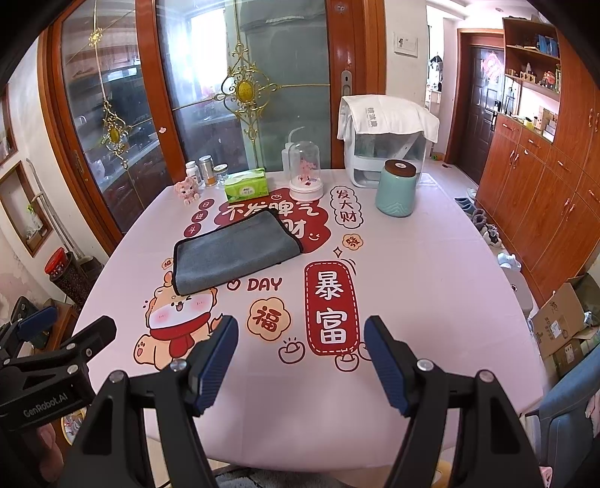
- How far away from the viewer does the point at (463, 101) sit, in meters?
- It's roughly 1.948 meters from the lens.
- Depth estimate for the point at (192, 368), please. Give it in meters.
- Somewhere near 0.076 meters.
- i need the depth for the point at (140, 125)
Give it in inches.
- Looks like 27.3 inches.
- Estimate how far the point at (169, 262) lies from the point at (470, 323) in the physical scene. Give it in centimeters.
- Estimated: 71.4 centimeters.
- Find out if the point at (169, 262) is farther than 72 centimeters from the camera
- Nope.
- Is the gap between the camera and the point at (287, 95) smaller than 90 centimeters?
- Yep.
